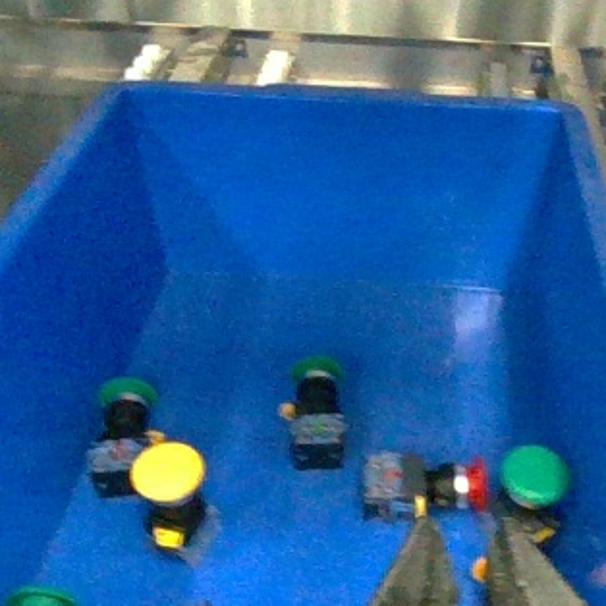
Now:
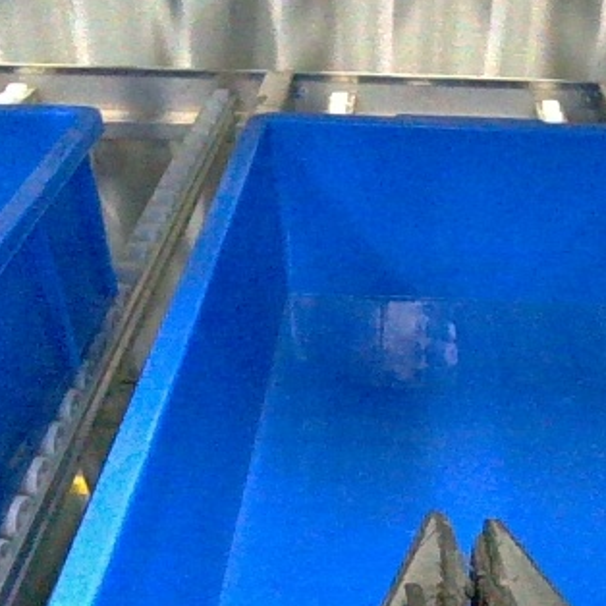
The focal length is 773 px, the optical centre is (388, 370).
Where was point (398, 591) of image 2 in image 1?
on the gripper
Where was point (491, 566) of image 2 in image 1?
on the gripper
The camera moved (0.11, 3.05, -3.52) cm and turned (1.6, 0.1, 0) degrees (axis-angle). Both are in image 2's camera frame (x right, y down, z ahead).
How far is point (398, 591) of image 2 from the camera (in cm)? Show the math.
Same point in image 1: it moves with the camera, so can't triangulate
Depth by eye ≈ 8.2 cm
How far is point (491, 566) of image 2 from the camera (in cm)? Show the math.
Same point in image 1: it moves with the camera, so can't triangulate
Depth by eye ≈ 8.8 cm
